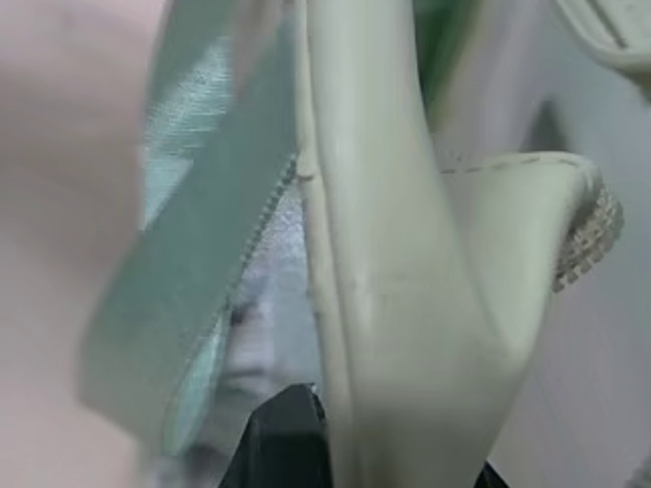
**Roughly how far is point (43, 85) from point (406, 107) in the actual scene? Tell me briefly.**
Somewhere around 25 cm.

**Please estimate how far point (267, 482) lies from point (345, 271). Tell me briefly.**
It comes to 2 cm.

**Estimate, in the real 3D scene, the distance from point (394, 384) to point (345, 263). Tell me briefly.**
roughly 1 cm

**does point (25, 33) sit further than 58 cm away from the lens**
Nope.

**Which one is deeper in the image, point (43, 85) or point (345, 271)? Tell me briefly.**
It's point (43, 85).

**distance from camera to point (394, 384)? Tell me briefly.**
Looks like 6 cm.

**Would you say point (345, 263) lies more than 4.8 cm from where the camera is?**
Yep.

